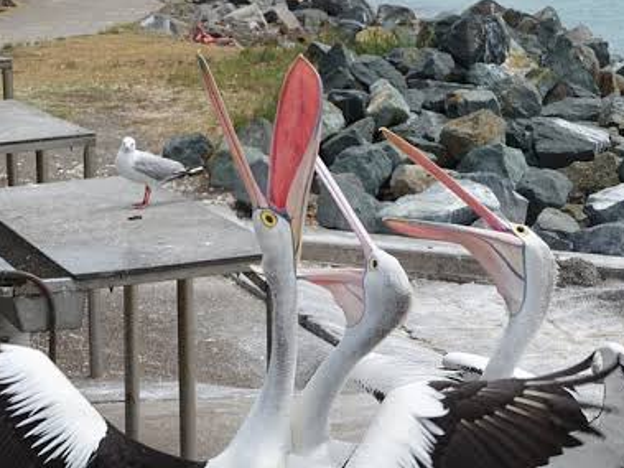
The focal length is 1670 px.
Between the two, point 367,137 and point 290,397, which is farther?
point 367,137

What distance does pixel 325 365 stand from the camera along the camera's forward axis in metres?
4.43

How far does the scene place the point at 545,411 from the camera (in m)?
3.86

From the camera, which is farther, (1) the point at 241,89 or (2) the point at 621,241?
(1) the point at 241,89

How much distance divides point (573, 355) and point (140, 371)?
6.45 feet

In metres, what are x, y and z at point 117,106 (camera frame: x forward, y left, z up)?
(12.50, 1.46, 0.96)

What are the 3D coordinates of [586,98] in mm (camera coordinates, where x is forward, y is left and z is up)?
(15245, -2478, 1224)

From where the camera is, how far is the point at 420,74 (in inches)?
587

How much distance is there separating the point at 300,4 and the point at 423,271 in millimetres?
15631

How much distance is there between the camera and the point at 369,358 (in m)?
5.13

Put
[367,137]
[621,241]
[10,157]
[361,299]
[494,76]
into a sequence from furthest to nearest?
1. [494,76]
2. [367,137]
3. [621,241]
4. [10,157]
5. [361,299]

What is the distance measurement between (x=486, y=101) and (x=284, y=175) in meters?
9.16

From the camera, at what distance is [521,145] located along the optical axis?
1246 cm

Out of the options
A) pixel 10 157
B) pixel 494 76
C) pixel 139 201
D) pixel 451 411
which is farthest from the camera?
pixel 494 76

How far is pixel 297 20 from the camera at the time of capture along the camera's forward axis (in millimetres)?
22341

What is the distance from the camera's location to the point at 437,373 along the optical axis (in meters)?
4.92

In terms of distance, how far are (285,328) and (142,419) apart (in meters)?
2.06

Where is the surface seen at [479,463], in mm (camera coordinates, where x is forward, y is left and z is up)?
(3849, -387, -529)

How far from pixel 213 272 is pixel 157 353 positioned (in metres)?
2.43

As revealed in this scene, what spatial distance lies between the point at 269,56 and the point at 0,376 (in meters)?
11.1

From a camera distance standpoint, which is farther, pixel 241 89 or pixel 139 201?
pixel 241 89

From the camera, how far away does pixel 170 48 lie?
16.0m

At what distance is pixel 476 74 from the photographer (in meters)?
15.0
